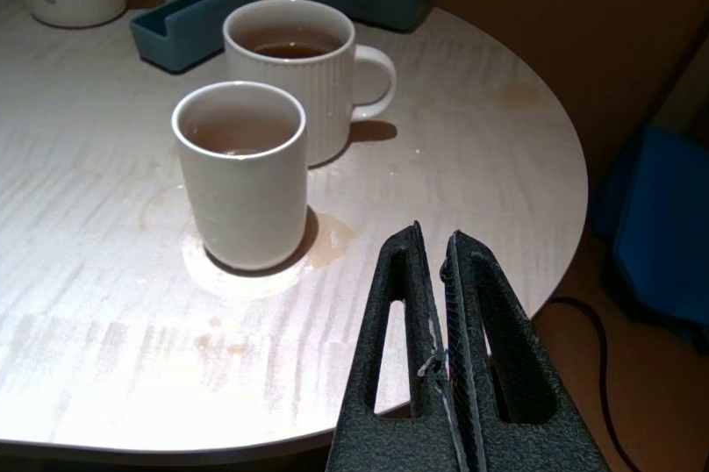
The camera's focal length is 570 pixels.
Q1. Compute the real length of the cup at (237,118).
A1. 11.5 cm.

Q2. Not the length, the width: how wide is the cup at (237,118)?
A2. 6.9 cm.

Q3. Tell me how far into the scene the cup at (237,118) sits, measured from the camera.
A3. 34.5 cm.

